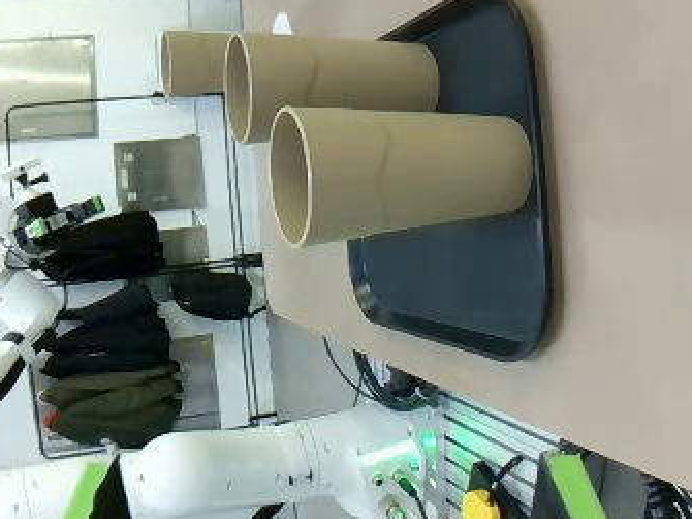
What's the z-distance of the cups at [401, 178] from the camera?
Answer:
17.4 inches.
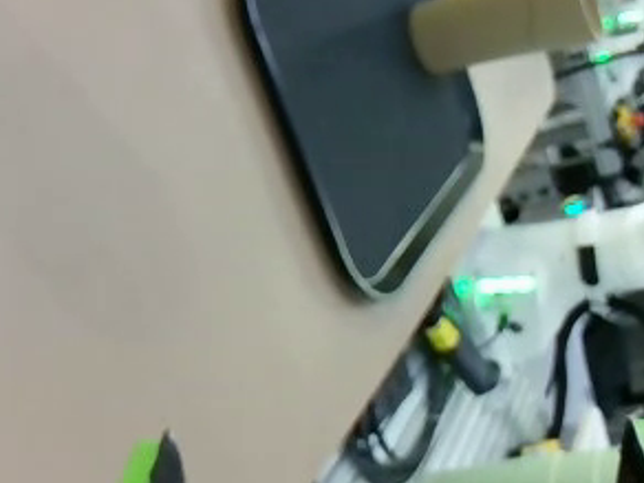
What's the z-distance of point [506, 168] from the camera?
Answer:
34.1 inches.
